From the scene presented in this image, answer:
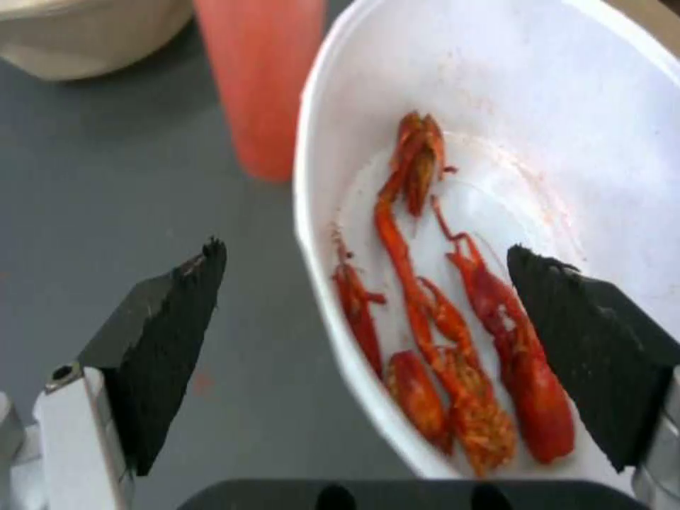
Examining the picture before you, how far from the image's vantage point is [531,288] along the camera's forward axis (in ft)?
0.356

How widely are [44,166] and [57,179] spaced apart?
13 mm

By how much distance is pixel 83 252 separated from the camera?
0.710ft

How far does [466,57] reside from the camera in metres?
0.239

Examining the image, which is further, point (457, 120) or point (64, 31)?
point (457, 120)

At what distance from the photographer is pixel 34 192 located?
0.743 feet

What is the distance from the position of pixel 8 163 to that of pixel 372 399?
27.7 cm

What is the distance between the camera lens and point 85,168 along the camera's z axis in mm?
237

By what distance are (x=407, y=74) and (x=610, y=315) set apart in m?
0.185

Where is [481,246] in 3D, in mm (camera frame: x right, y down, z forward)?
(100, -5, 248)

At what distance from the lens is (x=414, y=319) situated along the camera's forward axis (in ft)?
0.697

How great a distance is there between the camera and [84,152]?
0.241m

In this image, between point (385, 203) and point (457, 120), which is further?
point (457, 120)

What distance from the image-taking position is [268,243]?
9.15 inches

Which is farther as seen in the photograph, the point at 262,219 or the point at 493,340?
the point at 262,219

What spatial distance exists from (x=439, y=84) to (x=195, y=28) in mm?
207

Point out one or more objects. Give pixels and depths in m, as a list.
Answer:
- bowl (496, 141): 0.269 m

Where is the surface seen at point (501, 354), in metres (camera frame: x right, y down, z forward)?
(0.095, 0.044, 0.205)
